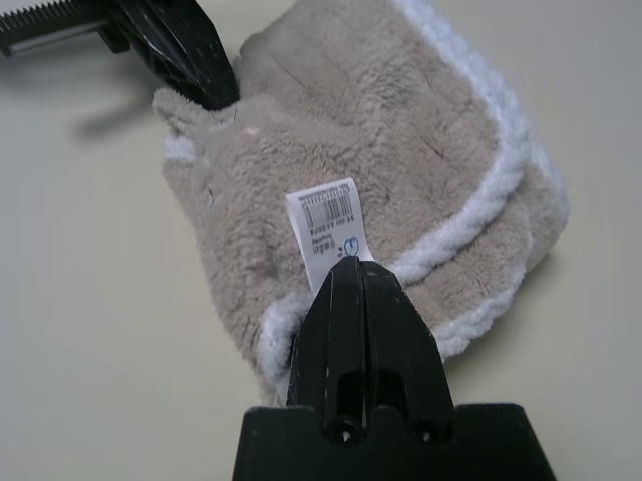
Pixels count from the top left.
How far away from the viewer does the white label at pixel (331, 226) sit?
13.3 cm.
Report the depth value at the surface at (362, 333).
Estimated at 9.1 cm.
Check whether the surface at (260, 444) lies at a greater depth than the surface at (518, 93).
No
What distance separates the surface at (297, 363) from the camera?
The surface at (297, 363) sits about 8.5 cm away.
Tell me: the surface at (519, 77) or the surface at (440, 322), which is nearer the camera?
Looks like the surface at (440, 322).
